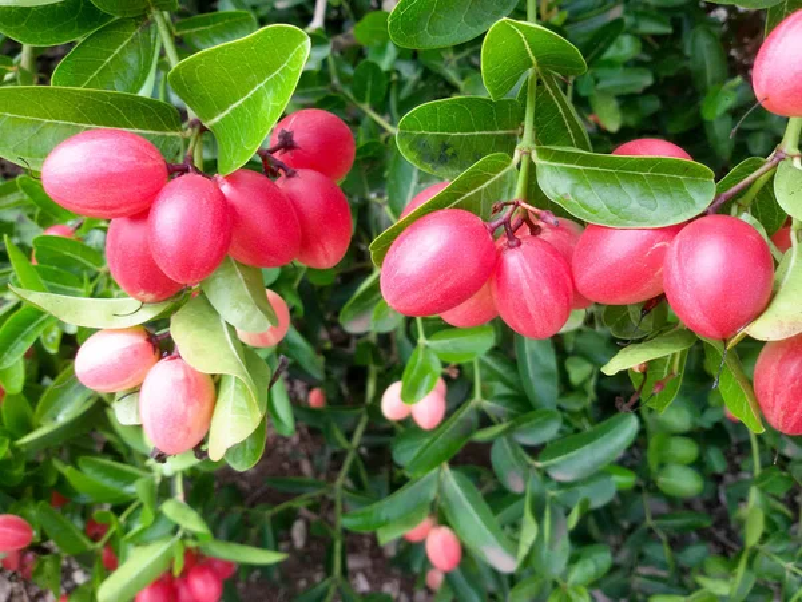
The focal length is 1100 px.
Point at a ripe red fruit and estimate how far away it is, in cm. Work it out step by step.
Pixel: (104, 173)
Endpoints: (42, 174), (166, 173)
Span in pixels = sqrt((166 - 42)**2 + (174 - 173)**2) = 124 px
True span ~ 2.2 cm
Distance = focal length * true span / span in pixels = 1100 * 2.2 / 124 = 19.5 cm
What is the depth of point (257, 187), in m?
0.200
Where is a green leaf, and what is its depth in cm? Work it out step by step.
Pixel: (624, 187)
Endpoints: (538, 177), (713, 197)
Span in pixels = sqrt((713 - 538)**2 + (197 - 177)**2) = 176 px
True span ~ 3.1 cm
Distance = focal length * true span / span in pixels = 1100 * 3.1 / 176 = 19.4 cm
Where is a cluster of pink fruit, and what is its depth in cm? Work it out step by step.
Pixel: (205, 205)
Endpoints: (58, 202), (346, 199)
Span in pixels = sqrt((346 - 58)**2 + (202 - 199)**2) = 288 px
True span ~ 5.2 cm
Distance = focal length * true span / span in pixels = 1100 * 5.2 / 288 = 19.9 cm
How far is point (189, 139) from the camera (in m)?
0.212
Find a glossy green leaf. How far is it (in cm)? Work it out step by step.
Pixel: (242, 88)
Endpoints: (210, 129), (290, 26)
Span in pixels = sqrt((290 - 210)**2 + (129 - 26)**2) = 130 px
True span ~ 2.3 cm
Distance = focal length * true span / span in pixels = 1100 * 2.3 / 130 = 19.5 cm
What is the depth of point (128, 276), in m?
0.203
